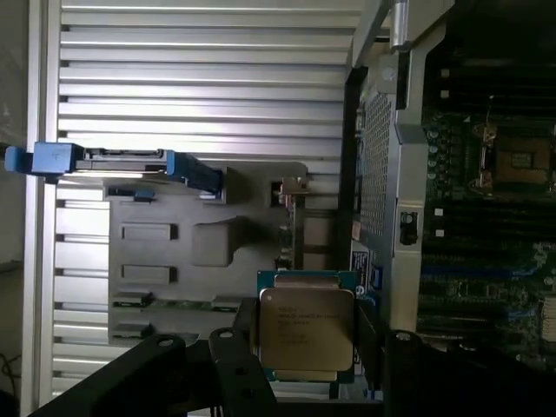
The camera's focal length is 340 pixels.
* **the point at 36,16 distance to camera:** 0.390m
* **direct distance the point at 36,16–the point at 88,100:** 0.115m
* **the point at 450,221 depth value:** 0.347m
* **the point at 248,74 camera depth:** 0.376m
